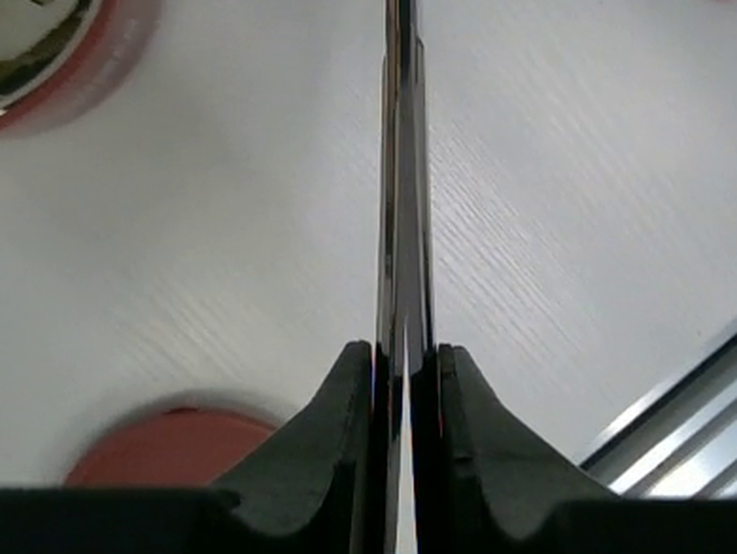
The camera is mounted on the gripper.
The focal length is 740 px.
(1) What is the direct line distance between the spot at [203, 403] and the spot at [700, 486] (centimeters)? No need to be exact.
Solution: 26 centimeters.
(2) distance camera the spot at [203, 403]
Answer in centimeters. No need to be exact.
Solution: 35 centimeters.
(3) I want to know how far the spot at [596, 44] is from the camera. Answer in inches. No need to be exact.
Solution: 13 inches.
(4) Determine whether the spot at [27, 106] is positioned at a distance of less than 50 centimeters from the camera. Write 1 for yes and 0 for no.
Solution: 1
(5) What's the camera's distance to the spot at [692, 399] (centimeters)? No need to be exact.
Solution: 38 centimeters.
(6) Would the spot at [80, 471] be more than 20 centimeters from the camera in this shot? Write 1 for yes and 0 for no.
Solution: 1
